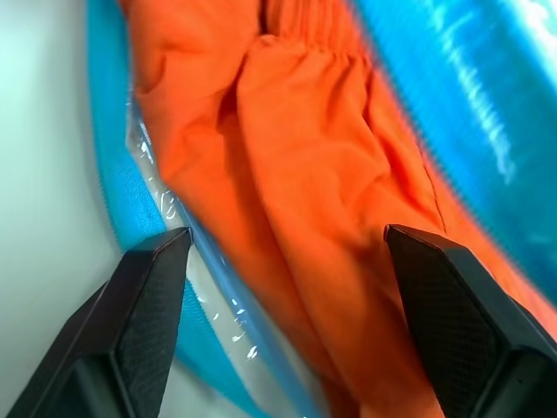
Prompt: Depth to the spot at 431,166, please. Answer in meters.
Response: 0.127 meters.

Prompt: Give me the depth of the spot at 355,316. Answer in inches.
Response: 3.5 inches.

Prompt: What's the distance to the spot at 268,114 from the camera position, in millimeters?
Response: 103 millimeters.

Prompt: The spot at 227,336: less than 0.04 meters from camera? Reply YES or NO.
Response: NO.

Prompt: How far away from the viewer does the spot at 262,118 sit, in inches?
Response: 4.0 inches.

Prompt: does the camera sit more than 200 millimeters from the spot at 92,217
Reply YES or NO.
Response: NO.

